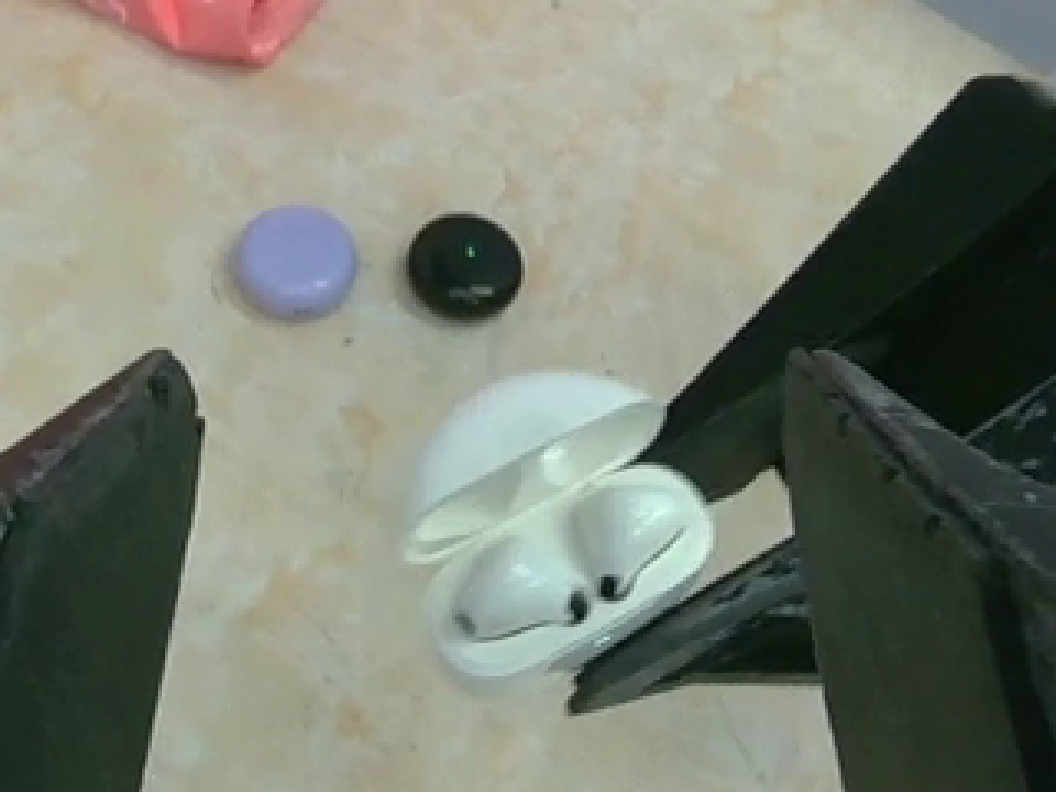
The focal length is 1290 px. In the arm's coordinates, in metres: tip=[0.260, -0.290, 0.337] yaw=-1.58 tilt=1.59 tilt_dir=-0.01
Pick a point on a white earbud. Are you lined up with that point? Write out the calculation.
White earbud: at (625, 529)
Going straight down, the gripper lands at: (426, 602)
Gap right in the image ≈ 0.028 m
Gap up in the image ≈ 0.009 m
Image right, in the arm's axes = (cos(yaw), sin(yaw)) = (cos(-1.58), sin(-1.58)) = (-0.009, -1.000)
Image up, in the arm's axes = (-sin(yaw), cos(yaw)) = (1.000, -0.009)
Move = gap right · image right + gap up · image up = 0.028 · (-0.009, -1.000) + 0.009 · (1.000, -0.009) = (0.009, -0.028) m
Target = tip + move = (0.260, -0.290) + (0.009, -0.028) = (0.269, -0.318) m
Length of the move = √(0.009² + (-0.028)²) = 0.029 m
Lined up (within 0.02 m)? 0.029 ≥ 0.02, so no
